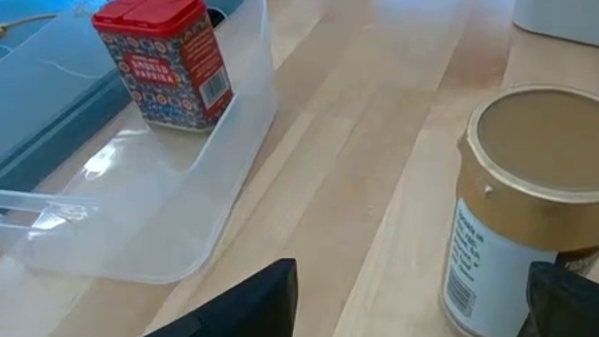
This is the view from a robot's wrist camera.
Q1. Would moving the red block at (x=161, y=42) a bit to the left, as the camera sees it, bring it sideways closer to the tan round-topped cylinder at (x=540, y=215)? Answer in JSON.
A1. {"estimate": "no"}

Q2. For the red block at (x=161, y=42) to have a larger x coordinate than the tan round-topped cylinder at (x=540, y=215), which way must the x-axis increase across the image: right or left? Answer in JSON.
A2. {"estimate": "left"}

